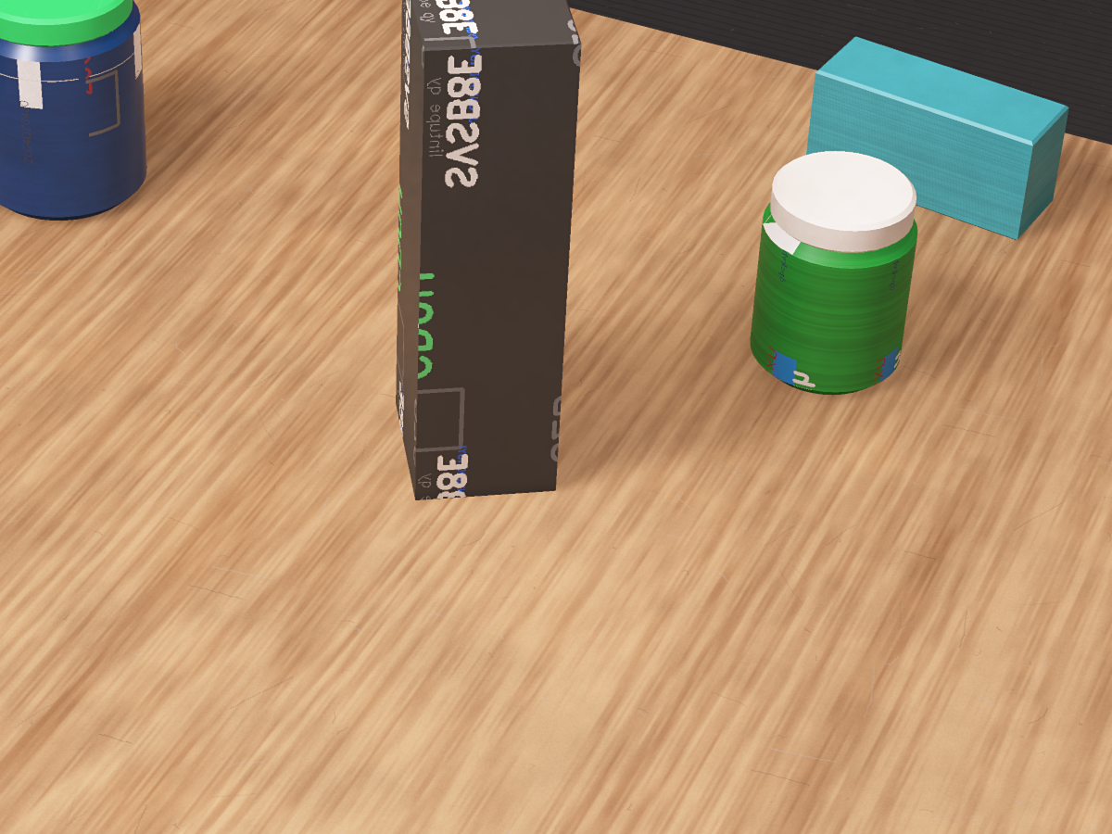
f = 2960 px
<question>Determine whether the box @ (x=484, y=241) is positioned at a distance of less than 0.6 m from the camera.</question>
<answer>No.</answer>
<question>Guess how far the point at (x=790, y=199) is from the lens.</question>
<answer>1.32 m.</answer>
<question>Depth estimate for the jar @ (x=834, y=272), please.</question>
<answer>1.31 m.</answer>
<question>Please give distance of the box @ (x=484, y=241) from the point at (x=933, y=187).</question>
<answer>0.35 m.</answer>
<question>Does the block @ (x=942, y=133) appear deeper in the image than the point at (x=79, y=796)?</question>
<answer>Yes.</answer>
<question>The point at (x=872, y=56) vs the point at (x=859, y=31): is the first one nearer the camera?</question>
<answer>Yes.</answer>
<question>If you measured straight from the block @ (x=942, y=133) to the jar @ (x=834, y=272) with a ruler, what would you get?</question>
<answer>0.18 m.</answer>
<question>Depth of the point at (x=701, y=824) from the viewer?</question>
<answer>1.13 m.</answer>
